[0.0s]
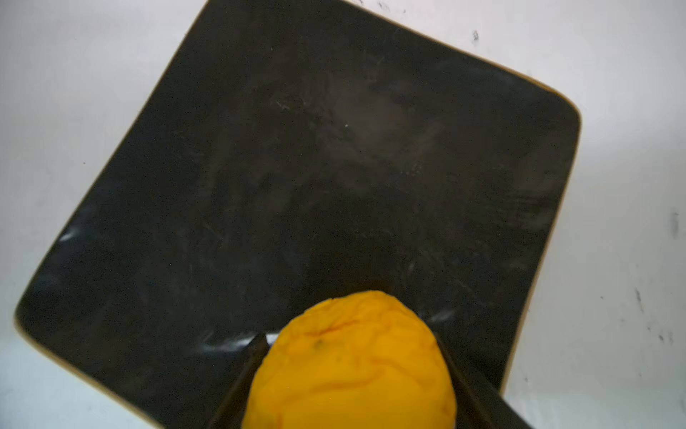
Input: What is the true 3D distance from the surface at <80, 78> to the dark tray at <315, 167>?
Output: Roughly 6.6 inches
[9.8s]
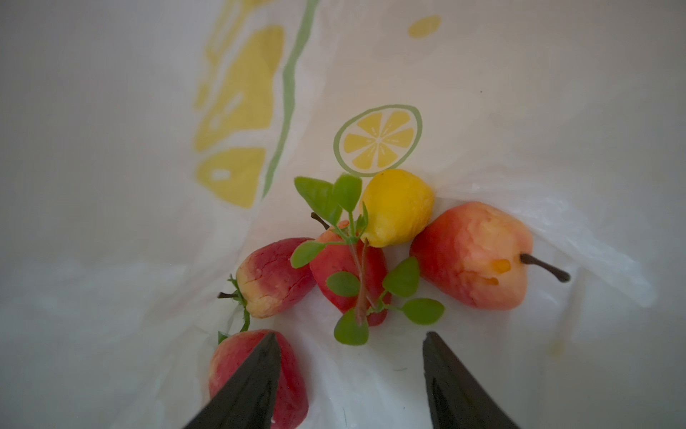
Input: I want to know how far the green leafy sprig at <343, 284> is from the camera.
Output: Roughly 6.2 inches
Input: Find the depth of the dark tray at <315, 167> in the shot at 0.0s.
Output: Roughly 4.9 inches
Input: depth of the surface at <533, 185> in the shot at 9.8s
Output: Roughly 6.8 inches
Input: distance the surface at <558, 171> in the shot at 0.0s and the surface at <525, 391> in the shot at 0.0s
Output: Roughly 3.9 inches
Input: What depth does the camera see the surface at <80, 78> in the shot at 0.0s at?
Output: Roughly 6.0 inches
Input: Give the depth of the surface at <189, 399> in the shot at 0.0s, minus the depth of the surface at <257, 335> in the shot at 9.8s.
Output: -3.0 inches
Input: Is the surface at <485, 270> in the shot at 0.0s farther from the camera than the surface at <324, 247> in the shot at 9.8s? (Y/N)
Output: N
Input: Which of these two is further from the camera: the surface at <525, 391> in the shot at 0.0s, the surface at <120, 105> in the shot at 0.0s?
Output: The surface at <120, 105> in the shot at 0.0s
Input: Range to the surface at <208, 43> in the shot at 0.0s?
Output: Roughly 5.1 inches
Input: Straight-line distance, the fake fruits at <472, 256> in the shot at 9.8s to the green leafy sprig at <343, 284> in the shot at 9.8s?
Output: Roughly 3.1 inches
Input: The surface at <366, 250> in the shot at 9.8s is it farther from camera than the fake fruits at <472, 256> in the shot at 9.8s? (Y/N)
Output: Y
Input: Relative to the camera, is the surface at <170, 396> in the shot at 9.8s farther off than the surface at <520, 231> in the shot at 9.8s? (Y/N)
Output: Y
